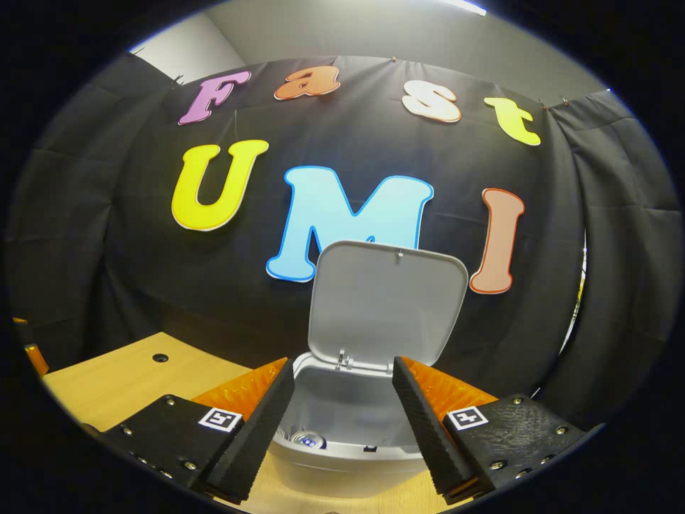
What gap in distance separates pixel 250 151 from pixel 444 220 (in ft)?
1.73

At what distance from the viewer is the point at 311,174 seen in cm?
48.8

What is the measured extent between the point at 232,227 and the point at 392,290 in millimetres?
441

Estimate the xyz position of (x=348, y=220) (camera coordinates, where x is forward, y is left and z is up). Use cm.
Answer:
(47.3, -1.3, 8.6)

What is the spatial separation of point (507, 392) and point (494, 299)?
0.40m

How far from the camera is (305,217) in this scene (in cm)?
48.6

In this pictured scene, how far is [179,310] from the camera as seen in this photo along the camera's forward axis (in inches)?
22.11

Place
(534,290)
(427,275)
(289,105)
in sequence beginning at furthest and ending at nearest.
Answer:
(289,105) > (534,290) > (427,275)

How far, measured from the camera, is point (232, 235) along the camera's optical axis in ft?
1.70

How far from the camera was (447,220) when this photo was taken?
18.40 inches

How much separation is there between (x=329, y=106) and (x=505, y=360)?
3.215 ft

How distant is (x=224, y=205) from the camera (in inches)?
19.90

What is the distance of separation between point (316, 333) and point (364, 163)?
42.3cm

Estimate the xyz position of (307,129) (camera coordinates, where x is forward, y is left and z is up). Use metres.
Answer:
(0.505, 0.091, 0.381)

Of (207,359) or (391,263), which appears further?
(207,359)

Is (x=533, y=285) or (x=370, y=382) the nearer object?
(x=370, y=382)

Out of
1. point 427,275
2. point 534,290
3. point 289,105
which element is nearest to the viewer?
point 427,275

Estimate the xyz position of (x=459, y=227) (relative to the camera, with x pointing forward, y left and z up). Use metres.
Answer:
(0.466, -0.267, 0.079)

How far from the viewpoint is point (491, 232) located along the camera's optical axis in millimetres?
461

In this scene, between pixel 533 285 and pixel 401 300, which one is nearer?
pixel 401 300

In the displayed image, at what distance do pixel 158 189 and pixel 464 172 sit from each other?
0.91 m

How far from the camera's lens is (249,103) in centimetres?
53.0

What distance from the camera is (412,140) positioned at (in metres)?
0.48
